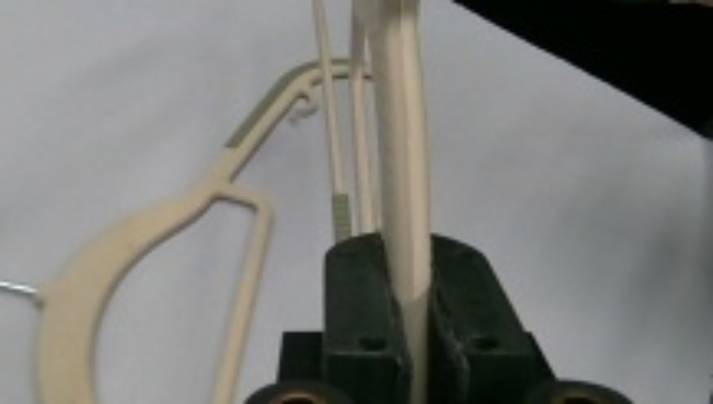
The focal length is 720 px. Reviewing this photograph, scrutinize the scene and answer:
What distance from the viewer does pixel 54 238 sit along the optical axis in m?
0.269

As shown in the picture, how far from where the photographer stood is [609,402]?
2.83 inches

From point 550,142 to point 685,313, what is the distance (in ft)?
0.398

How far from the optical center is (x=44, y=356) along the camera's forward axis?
0.757ft

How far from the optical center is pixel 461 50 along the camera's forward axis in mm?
460

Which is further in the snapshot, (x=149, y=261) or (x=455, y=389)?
(x=149, y=261)

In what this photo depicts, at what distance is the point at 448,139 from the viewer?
387 mm

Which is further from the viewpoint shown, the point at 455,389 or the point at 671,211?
the point at 671,211

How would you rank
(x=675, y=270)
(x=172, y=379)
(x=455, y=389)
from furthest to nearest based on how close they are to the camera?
(x=675, y=270) > (x=172, y=379) > (x=455, y=389)

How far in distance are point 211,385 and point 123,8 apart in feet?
0.766

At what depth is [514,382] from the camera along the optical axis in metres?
0.077

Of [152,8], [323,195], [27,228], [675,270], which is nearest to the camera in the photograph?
[27,228]

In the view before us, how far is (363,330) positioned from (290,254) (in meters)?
0.216

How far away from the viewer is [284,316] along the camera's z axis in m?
0.274

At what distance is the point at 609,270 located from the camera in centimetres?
34.8

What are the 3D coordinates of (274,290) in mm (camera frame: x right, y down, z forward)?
(-33, 36, 282)

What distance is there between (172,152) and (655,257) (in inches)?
9.62

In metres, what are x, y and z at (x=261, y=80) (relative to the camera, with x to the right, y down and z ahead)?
(-0.050, -0.063, 0.378)

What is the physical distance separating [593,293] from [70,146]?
0.801ft

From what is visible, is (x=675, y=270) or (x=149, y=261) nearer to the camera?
(x=149, y=261)

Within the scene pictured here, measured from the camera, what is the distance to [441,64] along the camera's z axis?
440 mm

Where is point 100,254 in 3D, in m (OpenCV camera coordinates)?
(-0.098, 0.020, 0.267)

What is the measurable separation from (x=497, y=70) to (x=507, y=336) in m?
0.393
